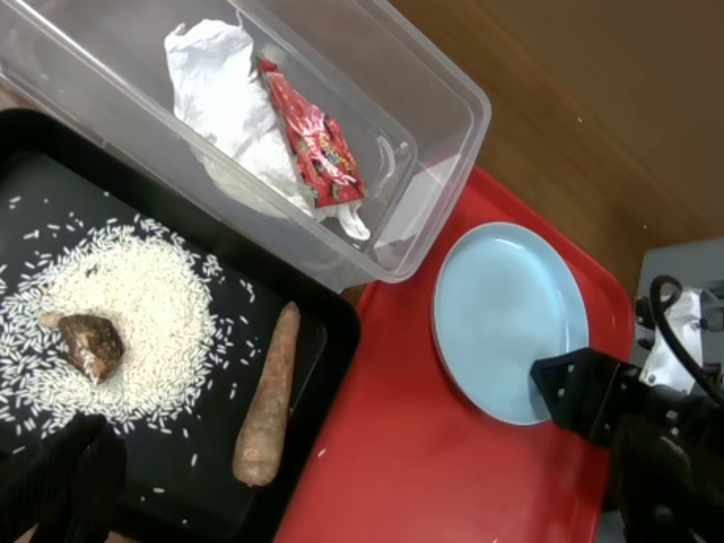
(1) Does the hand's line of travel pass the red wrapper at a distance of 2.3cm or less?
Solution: No.
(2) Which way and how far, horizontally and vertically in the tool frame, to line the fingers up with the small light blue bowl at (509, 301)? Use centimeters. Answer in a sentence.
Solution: The alignment correction needed for the small light blue bowl at (509, 301) in the tool frame is 13.5cm right and 17.7cm down.
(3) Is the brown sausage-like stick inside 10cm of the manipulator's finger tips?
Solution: No.
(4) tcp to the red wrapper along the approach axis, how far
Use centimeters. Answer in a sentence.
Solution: The red wrapper lies ahead of the gripper tips, along the gripper axis, by 31.9cm.
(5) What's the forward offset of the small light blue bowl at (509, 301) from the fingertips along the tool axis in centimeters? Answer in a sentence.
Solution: For the fingertips to be even with the small light blue bowl, the arm must advance 35.1cm.
